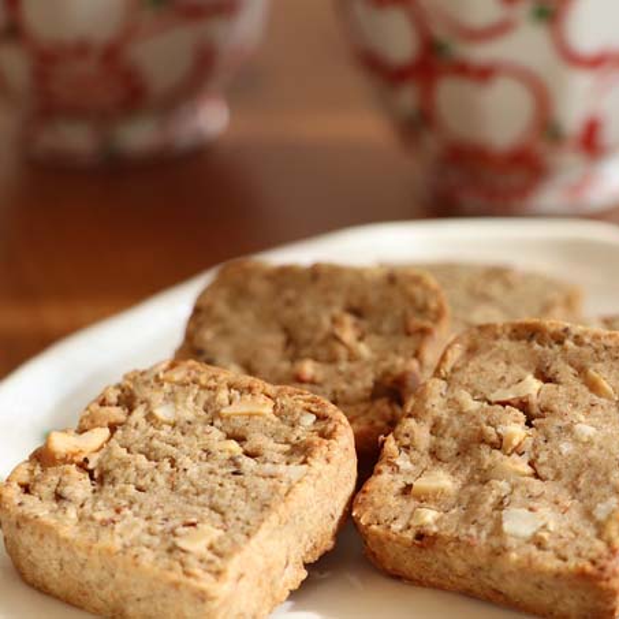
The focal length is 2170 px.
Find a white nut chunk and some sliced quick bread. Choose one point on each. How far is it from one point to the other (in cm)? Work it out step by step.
White nut chunk: at (75, 444), depth ≈ 34.7 cm
Sliced quick bread: at (324, 335), depth ≈ 38.2 cm
Offset across the image ≈ 4.1 cm
Depth offset = 38.2 − 34.7 = 3.5 cm
Straight-line distance = √(offset across the image² + depth offset²) = √(4.1² + 3.5²) = 5.4 cm
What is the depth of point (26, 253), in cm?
49.0
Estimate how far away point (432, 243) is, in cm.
45.0
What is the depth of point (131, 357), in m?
0.41
